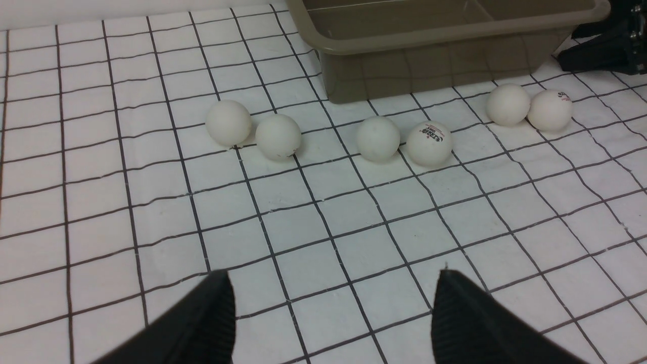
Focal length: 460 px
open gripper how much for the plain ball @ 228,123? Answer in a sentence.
The real-world width of the plain ball @ 228,123 is close to 4.0 centimeters.
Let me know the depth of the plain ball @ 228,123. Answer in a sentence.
From the viewpoint of this photo, the plain ball @ 228,123 is 40.2 centimeters away.
